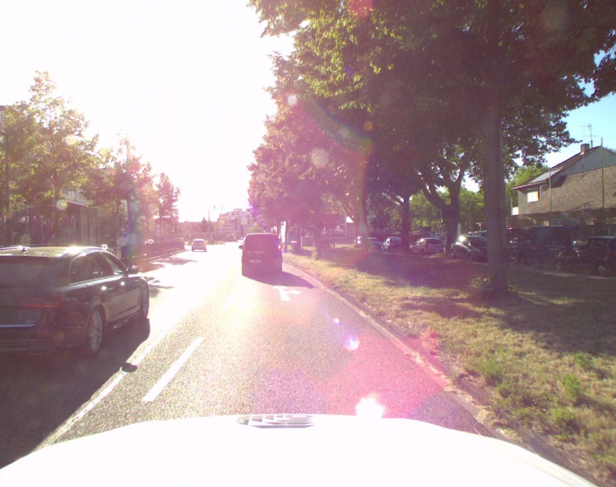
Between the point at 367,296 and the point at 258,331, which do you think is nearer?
the point at 258,331

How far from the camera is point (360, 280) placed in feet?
50.3

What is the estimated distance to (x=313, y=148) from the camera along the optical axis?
1792 centimetres

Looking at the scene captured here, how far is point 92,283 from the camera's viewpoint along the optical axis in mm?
6262

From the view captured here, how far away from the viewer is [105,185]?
26.0 meters

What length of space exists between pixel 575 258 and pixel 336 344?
14783 mm

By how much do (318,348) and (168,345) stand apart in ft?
7.36

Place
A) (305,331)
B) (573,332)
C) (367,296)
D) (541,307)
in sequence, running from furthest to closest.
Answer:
(367,296)
(541,307)
(305,331)
(573,332)

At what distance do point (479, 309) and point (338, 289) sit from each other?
5.29 metres

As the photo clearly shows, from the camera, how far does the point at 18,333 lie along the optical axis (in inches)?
179

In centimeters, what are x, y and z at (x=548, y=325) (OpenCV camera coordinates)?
(351, 119, 737)

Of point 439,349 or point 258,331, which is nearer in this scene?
point 439,349

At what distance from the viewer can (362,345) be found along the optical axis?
7.13m

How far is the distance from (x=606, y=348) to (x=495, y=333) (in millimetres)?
1357

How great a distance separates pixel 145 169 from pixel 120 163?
1652 millimetres

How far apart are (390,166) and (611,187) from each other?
94.2 feet

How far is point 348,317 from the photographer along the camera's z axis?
963cm

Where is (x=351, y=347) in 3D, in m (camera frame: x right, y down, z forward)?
(0.60, 1.50, 7.01)

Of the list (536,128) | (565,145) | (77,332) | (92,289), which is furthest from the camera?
(565,145)

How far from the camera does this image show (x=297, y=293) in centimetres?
1401

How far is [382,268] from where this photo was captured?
2000 centimetres

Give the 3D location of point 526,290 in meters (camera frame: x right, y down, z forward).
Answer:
(5.02, 1.09, 11.53)

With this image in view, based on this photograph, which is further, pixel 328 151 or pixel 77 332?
pixel 328 151
